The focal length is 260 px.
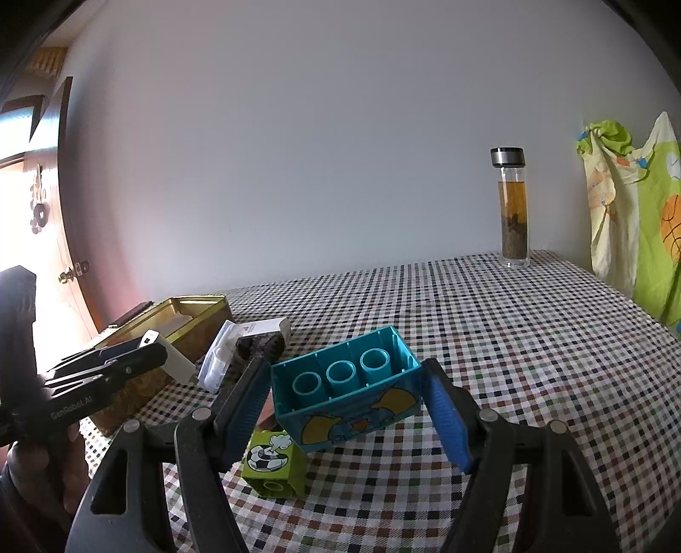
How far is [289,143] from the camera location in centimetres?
46.0

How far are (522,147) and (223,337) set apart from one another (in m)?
0.62

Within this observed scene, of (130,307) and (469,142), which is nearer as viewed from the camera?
(469,142)

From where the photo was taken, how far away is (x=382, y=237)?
0.51m

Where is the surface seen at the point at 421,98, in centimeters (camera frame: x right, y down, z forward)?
(15.0, -37.5, 38.5)

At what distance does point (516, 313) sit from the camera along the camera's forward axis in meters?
0.27

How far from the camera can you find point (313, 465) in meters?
0.15

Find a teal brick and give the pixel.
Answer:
[347,387]

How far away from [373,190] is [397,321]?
0.928 feet

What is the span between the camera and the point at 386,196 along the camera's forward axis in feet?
1.56

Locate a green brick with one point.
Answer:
[275,462]

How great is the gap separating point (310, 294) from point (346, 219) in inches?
6.54

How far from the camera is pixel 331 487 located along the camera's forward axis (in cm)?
13.1

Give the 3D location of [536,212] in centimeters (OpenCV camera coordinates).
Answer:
(41.0, -16.9, 42.6)

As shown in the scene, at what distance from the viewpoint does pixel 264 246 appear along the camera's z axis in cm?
55.6

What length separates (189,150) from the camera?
0.49 meters

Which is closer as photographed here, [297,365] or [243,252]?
[297,365]

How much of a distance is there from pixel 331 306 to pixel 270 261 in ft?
0.80

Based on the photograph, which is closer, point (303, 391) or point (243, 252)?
point (303, 391)
